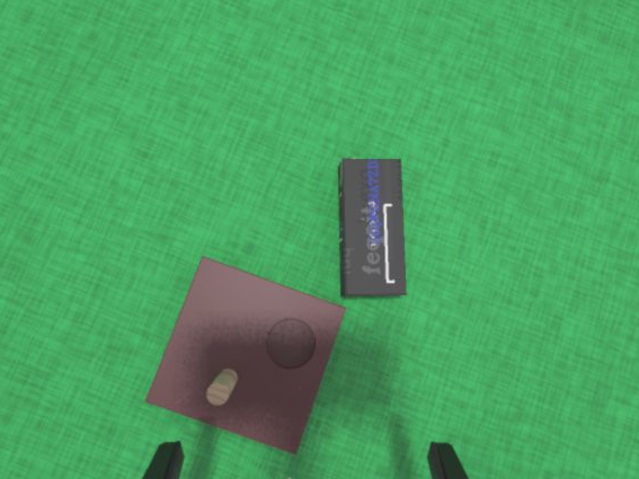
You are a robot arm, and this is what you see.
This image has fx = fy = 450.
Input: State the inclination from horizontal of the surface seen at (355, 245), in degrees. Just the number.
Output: 0
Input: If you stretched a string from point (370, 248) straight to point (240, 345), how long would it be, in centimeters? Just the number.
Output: 7.1
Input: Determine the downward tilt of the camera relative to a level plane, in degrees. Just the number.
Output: 81
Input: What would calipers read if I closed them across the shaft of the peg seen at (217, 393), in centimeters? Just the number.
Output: 0.8
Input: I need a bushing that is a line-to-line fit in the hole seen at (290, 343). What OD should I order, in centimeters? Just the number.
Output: 2.2
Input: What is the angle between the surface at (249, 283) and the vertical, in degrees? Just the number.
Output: 90
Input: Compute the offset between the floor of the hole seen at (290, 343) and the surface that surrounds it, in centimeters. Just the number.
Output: 0.5
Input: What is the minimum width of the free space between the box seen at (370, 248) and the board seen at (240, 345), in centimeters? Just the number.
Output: 0.4
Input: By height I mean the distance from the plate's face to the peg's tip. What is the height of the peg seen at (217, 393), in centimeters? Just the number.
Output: 3.3
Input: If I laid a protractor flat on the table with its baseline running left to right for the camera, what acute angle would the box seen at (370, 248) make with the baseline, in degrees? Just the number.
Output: 89
